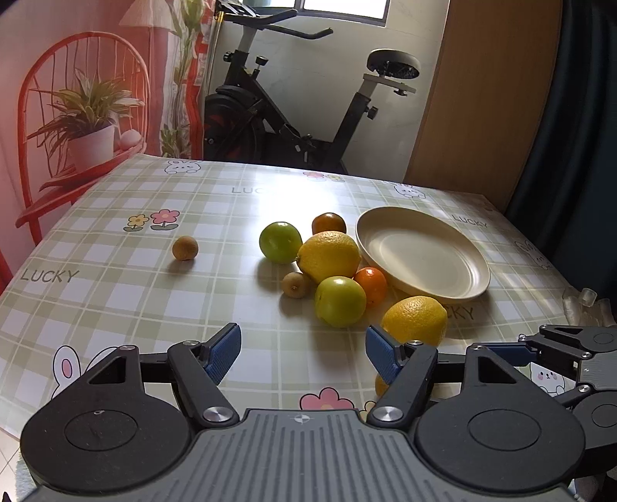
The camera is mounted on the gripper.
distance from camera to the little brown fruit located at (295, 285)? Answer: 26.9 cm
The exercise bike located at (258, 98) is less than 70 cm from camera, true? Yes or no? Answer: No
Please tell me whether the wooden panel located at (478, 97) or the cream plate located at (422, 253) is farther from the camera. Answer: The wooden panel
